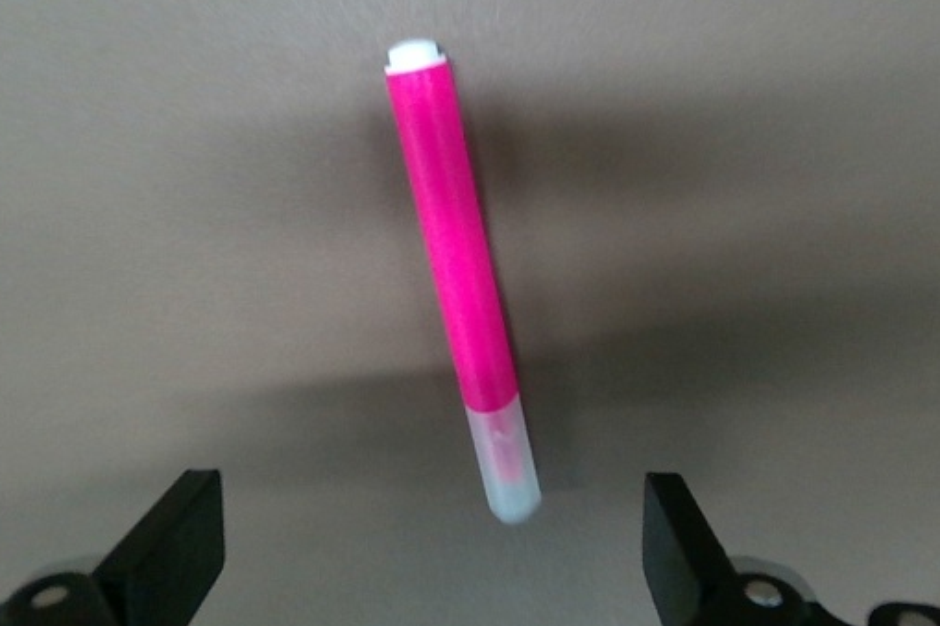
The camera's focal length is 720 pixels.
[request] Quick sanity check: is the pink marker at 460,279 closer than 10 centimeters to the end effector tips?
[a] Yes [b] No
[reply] [a]
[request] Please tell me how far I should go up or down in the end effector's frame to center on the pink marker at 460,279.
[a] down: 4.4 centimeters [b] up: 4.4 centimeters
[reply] [b]
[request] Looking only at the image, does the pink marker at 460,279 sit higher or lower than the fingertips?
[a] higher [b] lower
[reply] [a]
